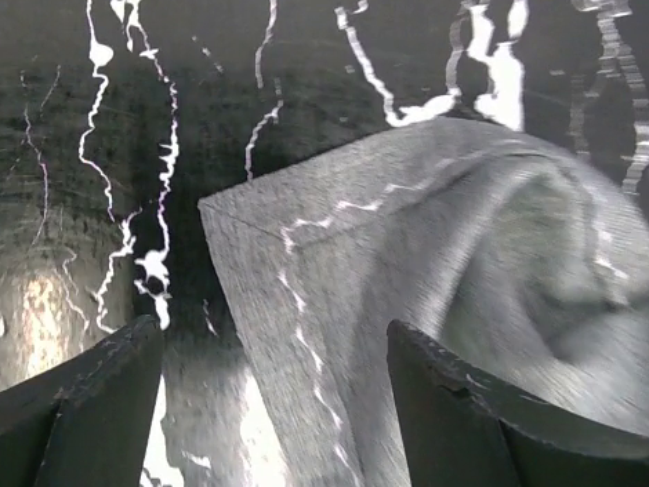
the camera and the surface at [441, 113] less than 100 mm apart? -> No.
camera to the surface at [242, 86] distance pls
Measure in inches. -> 7.0 in.
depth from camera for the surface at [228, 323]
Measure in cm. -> 18.4 cm.
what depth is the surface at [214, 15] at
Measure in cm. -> 17.2 cm.
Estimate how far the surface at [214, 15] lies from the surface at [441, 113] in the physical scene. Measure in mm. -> 84 mm.
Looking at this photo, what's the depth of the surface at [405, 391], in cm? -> 12.7 cm.
